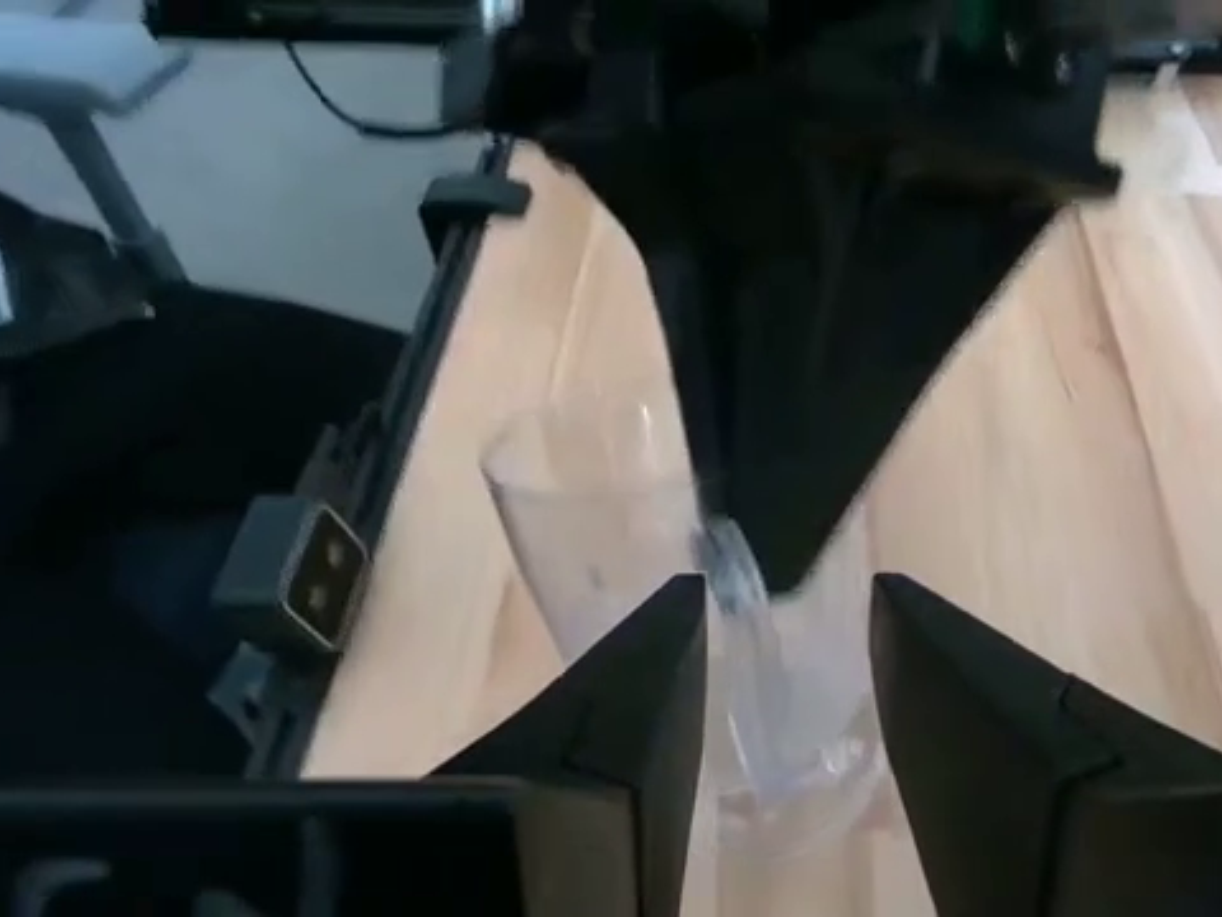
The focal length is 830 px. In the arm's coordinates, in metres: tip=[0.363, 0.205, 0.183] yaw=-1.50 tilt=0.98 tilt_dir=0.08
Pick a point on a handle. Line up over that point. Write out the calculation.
Handle: at (742, 599)
Where the gripper would land: (760, 870)
Offset right in the image ≈ -0.007 m
Offset up in the image ≈ 0.010 m
Image right, in the arm's axes = (cos(yaw), sin(yaw)) = (cos(-1.50), sin(-1.50)) = (0.071, -0.997)
Image up, in the arm's axes = (-sin(yaw), cos(yaw)) = (0.997, 0.071)
Move = offset right * image right + offset up * image up = -0.007 * (0.071, -0.997) + 0.010 * (0.997, 0.071) = (0.009, 0.008) m
Target = tip + move = (0.363, 0.205) + (0.009, 0.008) = (0.372, 0.213) m
Length of the move = sqrt(0.009^2 + 0.008^2) = 0.012 m
Lined up to begin with (within 0.02 m)? 0.012 < 0.02, so yes
